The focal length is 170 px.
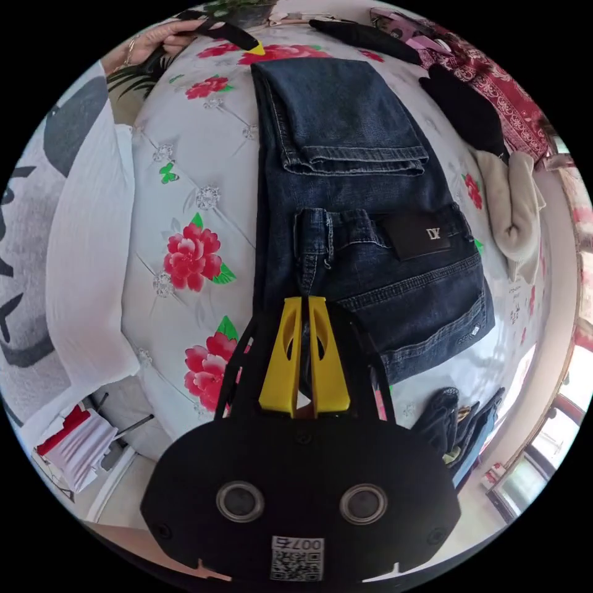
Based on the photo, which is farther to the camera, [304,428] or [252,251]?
[252,251]

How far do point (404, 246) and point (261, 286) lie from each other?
0.564 ft

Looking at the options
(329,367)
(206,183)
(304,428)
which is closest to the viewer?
(304,428)

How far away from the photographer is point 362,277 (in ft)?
0.578

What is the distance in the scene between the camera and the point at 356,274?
175 millimetres

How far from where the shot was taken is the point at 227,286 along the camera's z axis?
185 mm

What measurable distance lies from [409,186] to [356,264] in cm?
14.8

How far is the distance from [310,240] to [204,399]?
0.251m

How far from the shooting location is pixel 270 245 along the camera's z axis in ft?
0.570

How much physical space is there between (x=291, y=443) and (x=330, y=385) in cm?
2.8

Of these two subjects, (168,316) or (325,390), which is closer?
(325,390)

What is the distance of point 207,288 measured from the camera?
183 mm

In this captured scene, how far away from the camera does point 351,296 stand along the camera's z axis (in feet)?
0.586

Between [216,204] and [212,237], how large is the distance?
0.133 feet

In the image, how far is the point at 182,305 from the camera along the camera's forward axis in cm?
18.2

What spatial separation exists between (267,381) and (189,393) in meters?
0.218

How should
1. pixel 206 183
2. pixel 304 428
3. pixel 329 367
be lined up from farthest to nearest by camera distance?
pixel 206 183 → pixel 329 367 → pixel 304 428

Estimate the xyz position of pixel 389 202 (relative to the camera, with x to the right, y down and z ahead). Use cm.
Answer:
(11.6, -12.6, 17.8)

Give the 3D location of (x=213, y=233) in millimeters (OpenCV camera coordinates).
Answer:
(-95, -79, 174)

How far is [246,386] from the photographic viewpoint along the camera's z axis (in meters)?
0.066

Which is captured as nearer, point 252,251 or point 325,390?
point 325,390

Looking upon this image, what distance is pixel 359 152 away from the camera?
0.503 ft

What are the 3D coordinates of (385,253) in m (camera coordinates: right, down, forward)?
(0.099, -0.056, 0.175)
